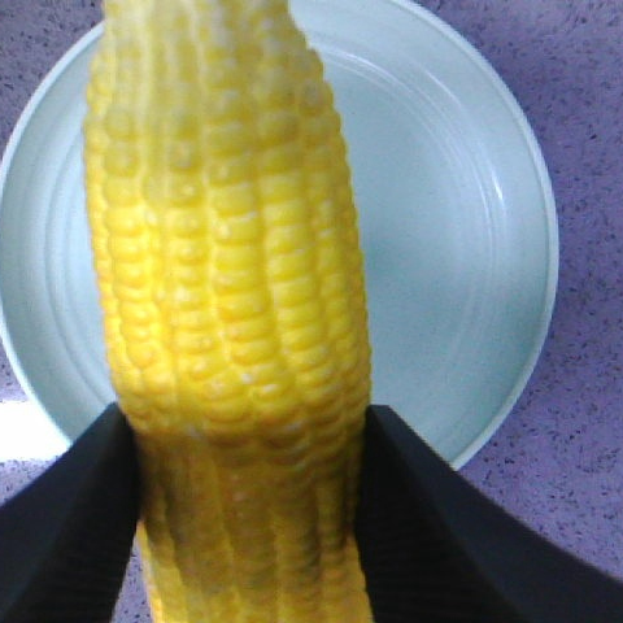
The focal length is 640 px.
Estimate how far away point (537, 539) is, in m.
0.078
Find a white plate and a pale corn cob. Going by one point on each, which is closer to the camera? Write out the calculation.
White plate: pixel (453, 191), depth ~ 24.3 cm
Pale corn cob: pixel (222, 219), depth ~ 8.8 cm
Comparison: 8.8 < 24.3
Closer: pale corn cob
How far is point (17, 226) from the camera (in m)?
0.224
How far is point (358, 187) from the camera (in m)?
0.242
